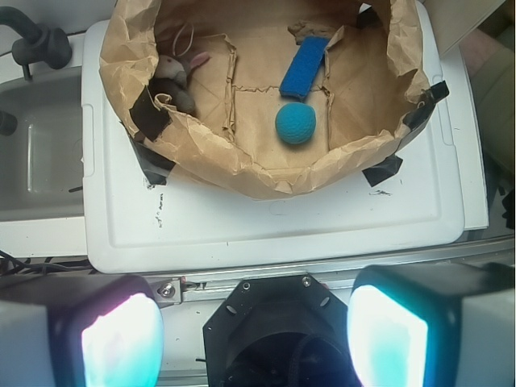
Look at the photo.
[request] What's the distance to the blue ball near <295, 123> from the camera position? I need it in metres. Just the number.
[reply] 0.257
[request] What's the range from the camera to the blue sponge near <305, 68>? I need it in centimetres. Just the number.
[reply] 26.9
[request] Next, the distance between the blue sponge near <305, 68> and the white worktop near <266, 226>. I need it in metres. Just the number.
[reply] 0.168
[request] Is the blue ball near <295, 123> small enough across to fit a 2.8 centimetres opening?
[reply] Nope.
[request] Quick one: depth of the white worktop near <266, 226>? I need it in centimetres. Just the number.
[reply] 27.8
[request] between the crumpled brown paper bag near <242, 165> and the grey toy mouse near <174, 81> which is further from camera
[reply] grey toy mouse
